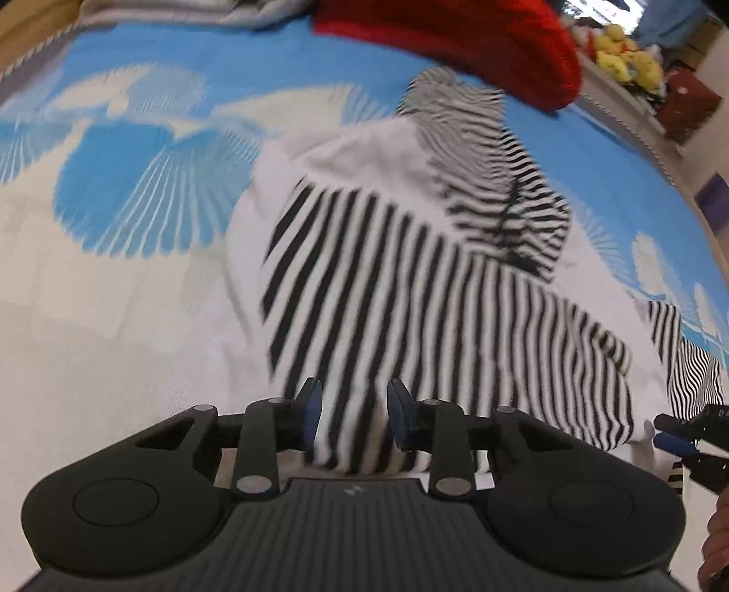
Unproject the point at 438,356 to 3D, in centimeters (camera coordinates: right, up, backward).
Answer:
(5.6, -3.6, -22.5)

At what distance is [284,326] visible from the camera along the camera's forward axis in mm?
207

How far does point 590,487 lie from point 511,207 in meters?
0.285

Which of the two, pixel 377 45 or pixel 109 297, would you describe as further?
pixel 377 45

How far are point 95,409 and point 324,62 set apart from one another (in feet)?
1.629

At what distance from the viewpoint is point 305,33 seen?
0.456 metres

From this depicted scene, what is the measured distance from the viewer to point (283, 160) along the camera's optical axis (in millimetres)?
270

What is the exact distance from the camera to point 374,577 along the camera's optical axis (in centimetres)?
3.8

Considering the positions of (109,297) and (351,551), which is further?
(109,297)

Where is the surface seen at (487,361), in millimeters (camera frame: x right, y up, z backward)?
(96, -42, -234)

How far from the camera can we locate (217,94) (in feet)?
1.007

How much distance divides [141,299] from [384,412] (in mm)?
172

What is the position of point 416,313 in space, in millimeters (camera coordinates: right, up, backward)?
(42, -7, -236)

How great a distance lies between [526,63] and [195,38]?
60.4cm

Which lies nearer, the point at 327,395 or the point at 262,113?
the point at 327,395

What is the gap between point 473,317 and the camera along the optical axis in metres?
0.248

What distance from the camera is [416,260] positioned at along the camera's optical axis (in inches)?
10.11

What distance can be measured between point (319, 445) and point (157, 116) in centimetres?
34.6

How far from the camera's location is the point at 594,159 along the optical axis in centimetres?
52.8

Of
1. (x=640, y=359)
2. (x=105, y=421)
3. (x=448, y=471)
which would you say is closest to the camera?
(x=448, y=471)

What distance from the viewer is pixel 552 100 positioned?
53.4cm

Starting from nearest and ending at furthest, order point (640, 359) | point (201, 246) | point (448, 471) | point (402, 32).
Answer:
point (448, 471) < point (201, 246) < point (640, 359) < point (402, 32)

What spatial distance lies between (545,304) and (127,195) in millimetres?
376
